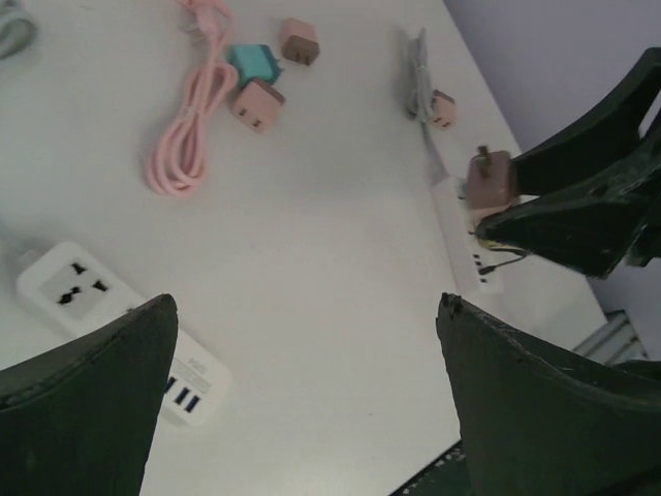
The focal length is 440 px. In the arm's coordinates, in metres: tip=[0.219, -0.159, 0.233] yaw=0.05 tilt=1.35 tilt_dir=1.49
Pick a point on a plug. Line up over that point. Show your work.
Plug: at (258, 103)
Spot straight below the gripper: (152, 384)
Offset right in the picture ≈ 0.060 m
Offset up in the picture ≈ 0.278 m
Picture right, in the arm's axes = (cos(yaw), sin(yaw)) = (cos(0.05), sin(0.05)) = (0.999, 0.050)
Picture up, in the arm's axes = (-sin(yaw), cos(yaw)) = (-0.050, 0.999)
Move = offset right × picture right + offset up × picture up = 0.060 × (0.999, 0.050) + 0.278 × (-0.050, 0.999) = (0.046, 0.281) m
New position = tip + move = (0.219, -0.159) + (0.046, 0.281) = (0.265, 0.122) m
Length of the move = √(0.046² + 0.281²) = 0.285 m
Already lined up (within 0.02 m)? 0.285 ≥ 0.02, so no
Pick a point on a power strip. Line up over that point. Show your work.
Power strip: at (471, 257)
Spot straight below the gripper: (152, 384)
Offset right in the picture ≈ 0.348 m
Offset up in the picture ≈ 0.169 m
Picture right, in the arm's axes = (cos(yaw), sin(yaw)) = (cos(0.05), sin(0.05)) = (0.999, 0.050)
Picture up, in the arm's axes = (-sin(yaw), cos(yaw)) = (-0.050, 0.999)
Move = offset right × picture right + offset up × picture up = 0.348 × (0.999, 0.050) + 0.169 × (-0.050, 0.999) = (0.339, 0.186) m
New position = tip + move = (0.219, -0.159) + (0.339, 0.186) = (0.558, 0.027) m
Length of the move = √(0.339² + 0.186²) = 0.387 m
Already lined up (within 0.02 m)? 0.387 ≥ 0.02, so no
